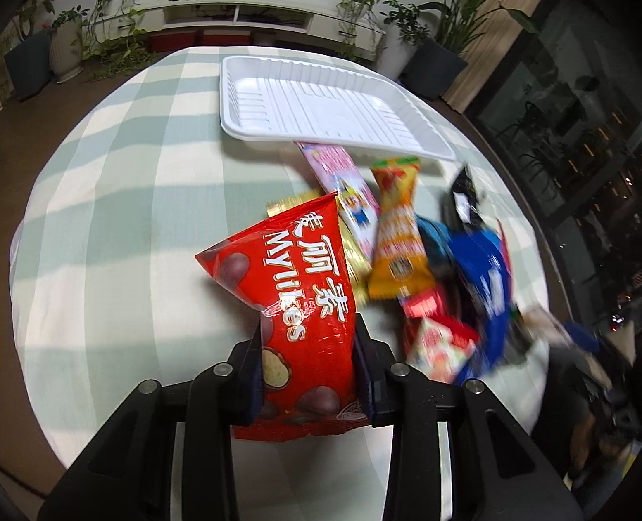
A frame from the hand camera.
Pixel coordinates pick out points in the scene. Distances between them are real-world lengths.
The distance of the spot at [437, 298] from the spot at [395, 182] is about 94mm.
Comparing the spot at [267, 154] with the spot at [156, 310], the nearer to the camera is the spot at [156, 310].
The camera is separated from the spot at [246, 400] by 65mm.
The distance from the camera to the spot at [395, 182] is 185mm.
The z-distance from the camera to the spot at [439, 87] is 1622mm.
Of the two, the spot at [387, 61] and the spot at [437, 298], the farther is the spot at [387, 61].
Measured point to point, the spot at [246, 400] and the spot at [267, 154] are 201mm apart.
